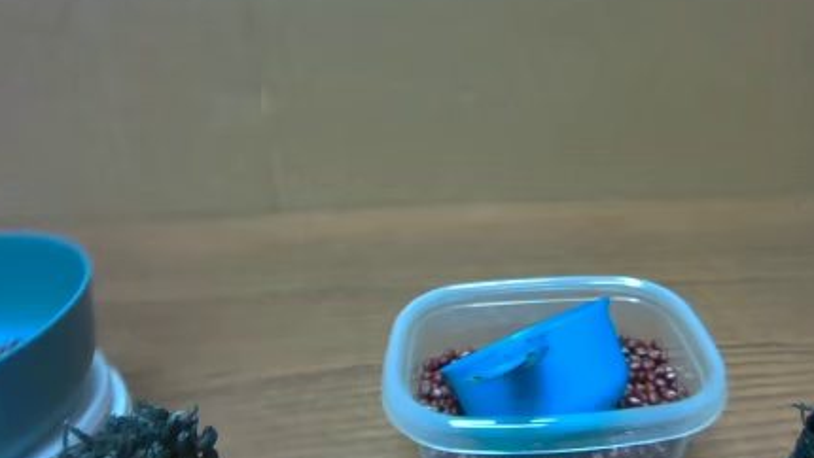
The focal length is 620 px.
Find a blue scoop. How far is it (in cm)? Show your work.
Pixel: (551, 371)
Edge pixels: (463, 405), (619, 348)
Size in pixels = √((619 - 463)² + (405 - 348)²) = 166 px
Actual size ≈ 7.7 cm
Distance from the camera = focal length · actual size / size in pixels = 620 · 7.7 / 166 = 28.8 cm
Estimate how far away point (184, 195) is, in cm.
61.4
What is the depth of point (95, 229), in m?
0.596
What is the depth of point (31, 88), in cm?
56.1
